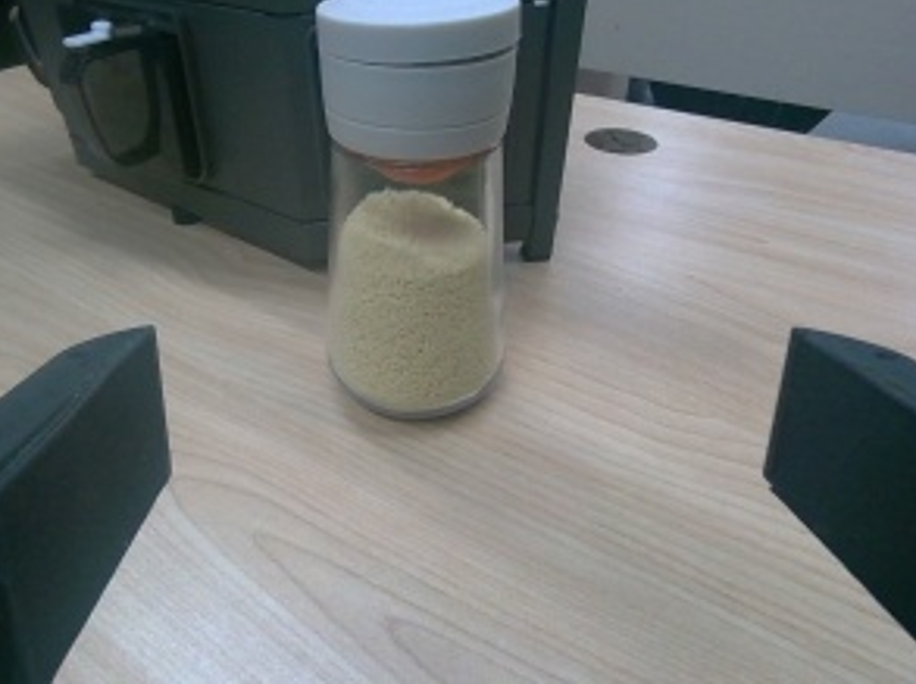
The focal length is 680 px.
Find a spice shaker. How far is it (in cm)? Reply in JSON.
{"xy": [417, 39], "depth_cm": 18.2}
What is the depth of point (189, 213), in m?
0.403
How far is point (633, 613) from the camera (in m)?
0.198
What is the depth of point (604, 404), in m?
0.272
